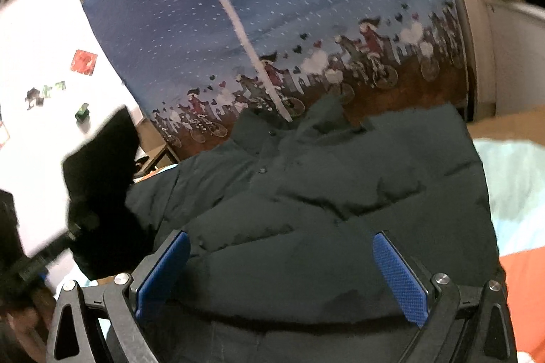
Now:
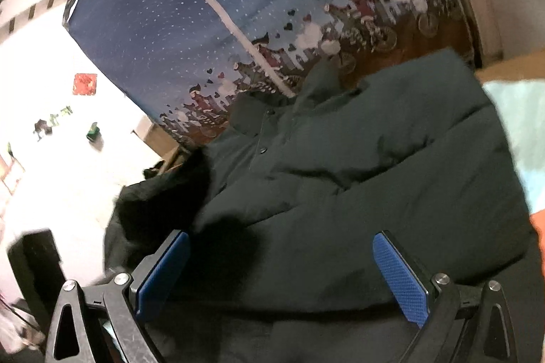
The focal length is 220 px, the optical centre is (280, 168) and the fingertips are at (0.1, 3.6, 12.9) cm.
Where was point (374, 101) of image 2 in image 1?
[377, 143]
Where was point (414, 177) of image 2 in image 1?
[404, 217]
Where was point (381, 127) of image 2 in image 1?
[381, 168]
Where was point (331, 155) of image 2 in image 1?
[333, 187]
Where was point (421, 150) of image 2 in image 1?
[413, 195]
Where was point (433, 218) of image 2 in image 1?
[418, 253]
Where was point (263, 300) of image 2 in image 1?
[261, 309]
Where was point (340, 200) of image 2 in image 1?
[339, 229]
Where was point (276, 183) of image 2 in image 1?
[279, 206]
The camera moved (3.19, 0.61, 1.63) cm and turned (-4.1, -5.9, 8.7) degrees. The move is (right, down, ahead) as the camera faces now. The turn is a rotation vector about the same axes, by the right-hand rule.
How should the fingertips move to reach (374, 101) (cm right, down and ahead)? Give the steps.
In image 1: (377, 143)
Lens distortion: large, but it mostly cancels out here
With the camera's turn undone = (377, 143) rotated by (4.1, 5.9, -8.7) degrees = (400, 108)
Disparity in x = 400 - 374 = 26 px
Pixels from centre = 400 - 280 = 120 px
Depth = (focal length · move right - pixels from centre · move ahead) / disparity = (220 · 3.19 - 120 · 1.63) / 26 = (701.8 - 195.6) / 26 = 506.2 / 26 = 19.5 cm
Right of the camera ≈ 9.3 cm
Down from the camera ≈ -6.6 cm
Offset = (right, down, depth) - fingertips = (9.3, -6.6, 19.5) - (0.1, 3.6, 12.9) = (9.2, -10.2, 6.6) cm
Between the fingers? no
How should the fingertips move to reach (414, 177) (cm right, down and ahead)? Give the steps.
In image 1: (404, 217)
Lens distortion: too large to triangulate
Estimated depth ≈ 14.4 cm
Right of the camera ≈ 10.1 cm
Down from the camera ≈ 0.7 cm
Offset = (right, down, depth) - fingertips = (10.1, 0.7, 14.4) - (0.1, 3.6, 12.9) = (10.0, -2.9, 1.5) cm
Between the fingers? no
